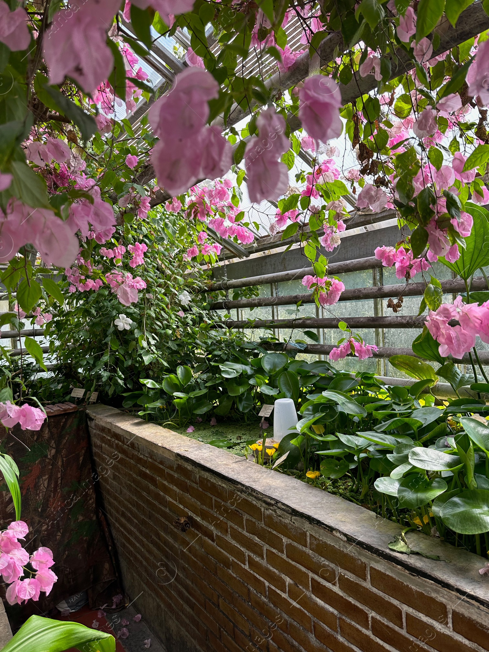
Query: Which is farther out, the metal support pipe near (334, 322) or the large green leaf near (433, 459)?
Result: Between the metal support pipe near (334, 322) and the large green leaf near (433, 459), the object deeper in the scene is the metal support pipe.
Query: Point (82, 464) nearer to the lens than point (259, 172)? Answer yes or no.
Result: no
Query: Which is closest to the camera between point (401, 559) and point (443, 230)?
Result: When point (401, 559) and point (443, 230) are compared by distance to the camera, the closer is point (443, 230).
